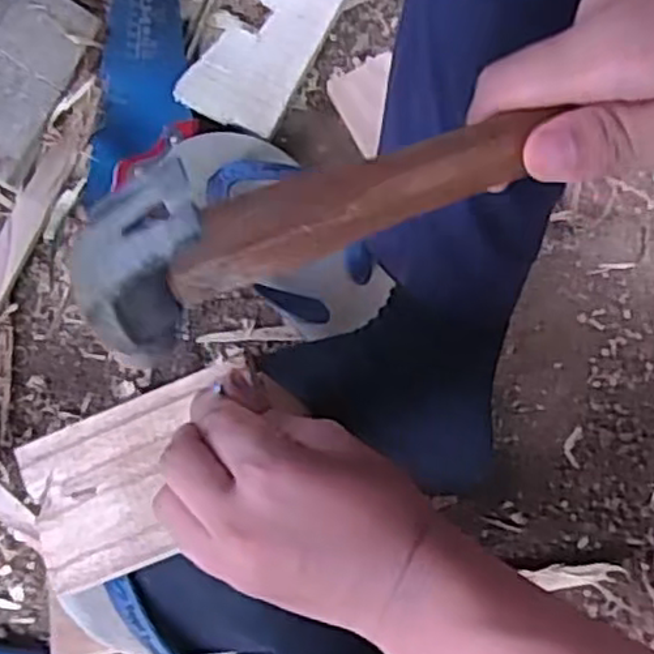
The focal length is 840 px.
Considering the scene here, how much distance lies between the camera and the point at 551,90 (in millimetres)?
259

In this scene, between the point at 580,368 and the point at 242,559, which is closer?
the point at 242,559

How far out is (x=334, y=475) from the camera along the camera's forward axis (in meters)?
0.320

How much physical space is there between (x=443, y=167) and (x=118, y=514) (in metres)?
0.231

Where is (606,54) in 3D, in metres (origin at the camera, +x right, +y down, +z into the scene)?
(0.083, -0.081, 0.247)

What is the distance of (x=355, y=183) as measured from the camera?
254mm

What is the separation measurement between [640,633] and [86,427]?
1.260 ft

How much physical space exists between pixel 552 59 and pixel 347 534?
18.1 centimetres

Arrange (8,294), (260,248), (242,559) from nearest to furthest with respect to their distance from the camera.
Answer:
(260,248) < (242,559) < (8,294)

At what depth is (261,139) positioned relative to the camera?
2.226 feet

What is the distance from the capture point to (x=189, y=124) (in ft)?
2.231

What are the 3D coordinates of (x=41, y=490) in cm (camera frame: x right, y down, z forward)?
(-13.7, 7.8, 40.4)

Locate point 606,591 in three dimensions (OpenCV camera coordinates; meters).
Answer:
(0.184, 0.174, 0.562)

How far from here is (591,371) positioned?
61.7 cm

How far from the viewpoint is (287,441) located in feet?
1.060

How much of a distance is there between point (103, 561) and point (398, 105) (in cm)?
27.0

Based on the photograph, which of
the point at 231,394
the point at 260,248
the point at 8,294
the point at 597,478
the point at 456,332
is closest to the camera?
the point at 260,248

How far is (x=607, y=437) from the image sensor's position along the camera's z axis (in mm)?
598

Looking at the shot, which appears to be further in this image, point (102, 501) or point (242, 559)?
point (102, 501)

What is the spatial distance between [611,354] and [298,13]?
0.378 meters

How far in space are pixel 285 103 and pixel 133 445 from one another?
38.4 centimetres

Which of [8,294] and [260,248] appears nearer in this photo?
[260,248]

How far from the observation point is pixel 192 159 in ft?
2.156
